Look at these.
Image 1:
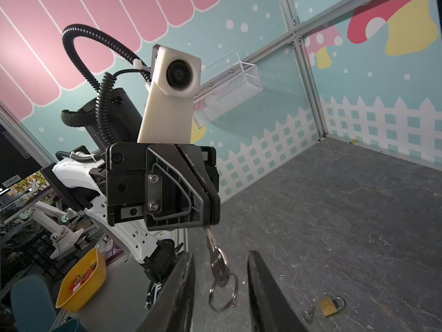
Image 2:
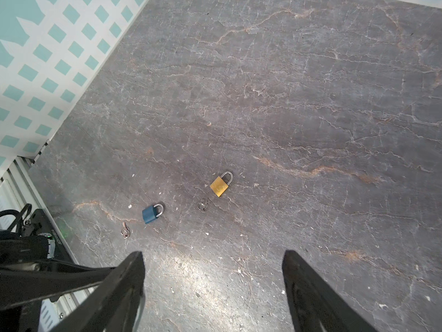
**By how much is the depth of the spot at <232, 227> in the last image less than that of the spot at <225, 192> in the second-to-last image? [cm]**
57.0

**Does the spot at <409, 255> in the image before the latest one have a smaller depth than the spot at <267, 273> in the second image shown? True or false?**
false

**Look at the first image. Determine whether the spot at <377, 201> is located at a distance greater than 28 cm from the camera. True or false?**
true

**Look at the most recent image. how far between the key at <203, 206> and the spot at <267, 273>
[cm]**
13.7

